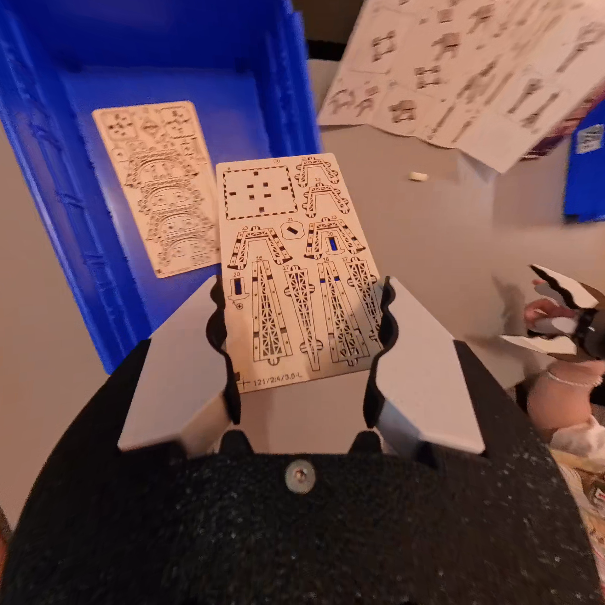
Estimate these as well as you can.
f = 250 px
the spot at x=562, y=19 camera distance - 0.287 metres
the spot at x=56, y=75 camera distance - 0.227 metres
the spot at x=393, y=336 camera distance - 0.091 metres
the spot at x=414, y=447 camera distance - 0.063 metres
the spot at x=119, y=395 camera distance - 0.070 metres
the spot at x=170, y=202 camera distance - 0.275 metres
